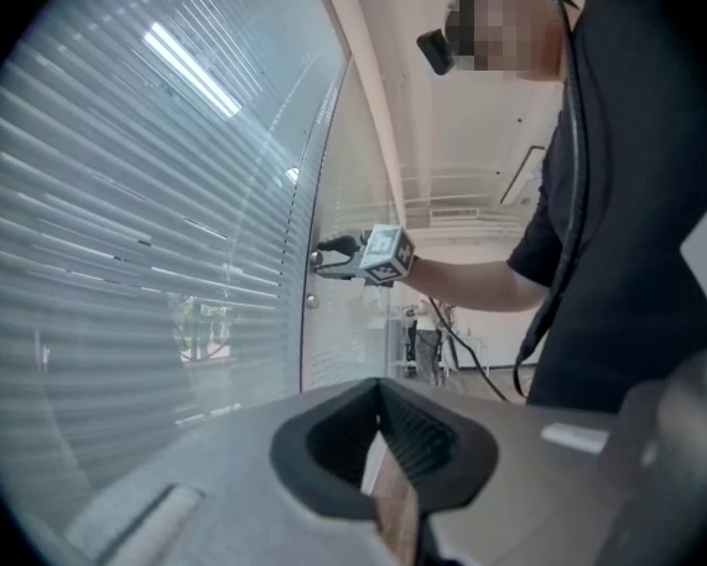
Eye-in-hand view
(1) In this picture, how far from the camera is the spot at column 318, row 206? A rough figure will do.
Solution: 18 inches
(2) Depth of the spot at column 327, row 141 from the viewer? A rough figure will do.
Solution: 19 inches
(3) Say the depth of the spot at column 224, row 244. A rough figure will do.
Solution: 9 inches
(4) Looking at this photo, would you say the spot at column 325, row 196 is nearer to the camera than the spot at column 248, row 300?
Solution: Nope
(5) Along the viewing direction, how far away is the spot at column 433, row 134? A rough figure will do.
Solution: 78 inches
